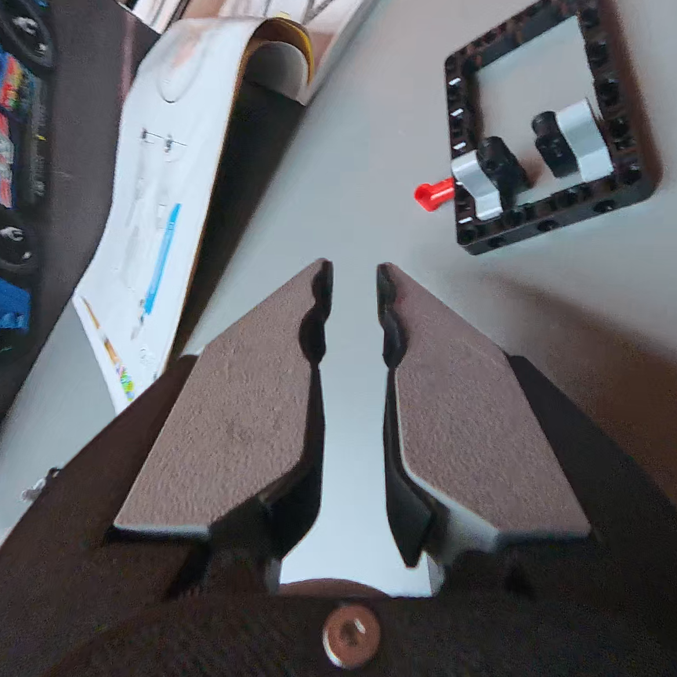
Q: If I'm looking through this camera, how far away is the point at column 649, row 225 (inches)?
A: ~4.8 inches
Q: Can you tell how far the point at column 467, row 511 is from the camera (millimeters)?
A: ~67 millimeters
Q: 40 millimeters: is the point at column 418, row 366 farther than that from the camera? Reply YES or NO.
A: YES
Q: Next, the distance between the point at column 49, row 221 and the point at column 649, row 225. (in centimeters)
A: ~41.4 centimeters
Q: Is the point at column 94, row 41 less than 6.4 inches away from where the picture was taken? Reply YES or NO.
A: NO
